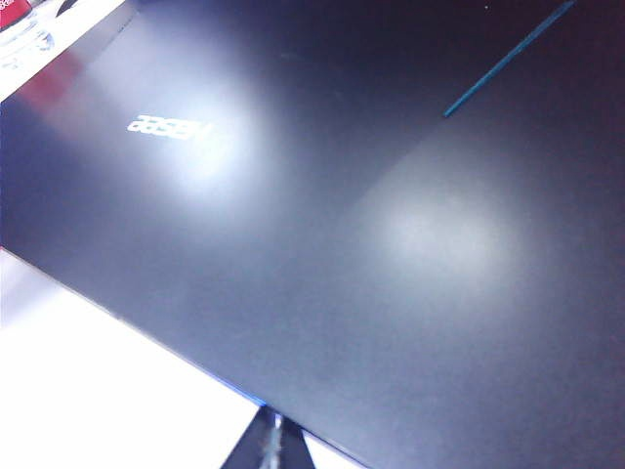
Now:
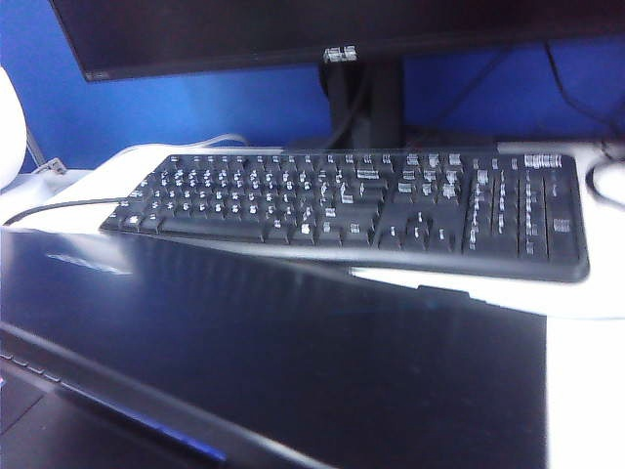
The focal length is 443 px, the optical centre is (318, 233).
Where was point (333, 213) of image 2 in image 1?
out of view
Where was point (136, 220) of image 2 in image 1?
out of view
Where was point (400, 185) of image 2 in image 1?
out of view
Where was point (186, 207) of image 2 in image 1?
out of view
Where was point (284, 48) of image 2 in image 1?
out of view
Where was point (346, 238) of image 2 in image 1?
out of view
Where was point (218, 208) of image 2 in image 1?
out of view
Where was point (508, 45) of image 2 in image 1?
out of view
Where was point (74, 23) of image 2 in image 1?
out of view
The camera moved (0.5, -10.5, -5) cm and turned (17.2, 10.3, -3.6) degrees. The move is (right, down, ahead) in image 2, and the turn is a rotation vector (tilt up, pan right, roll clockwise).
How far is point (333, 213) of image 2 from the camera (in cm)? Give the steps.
In image 1: out of view, so can't triangulate
Depth by eye ≈ 39.4 cm
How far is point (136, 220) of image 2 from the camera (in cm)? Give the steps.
In image 1: out of view, so can't triangulate
Depth by eye ≈ 45.2 cm
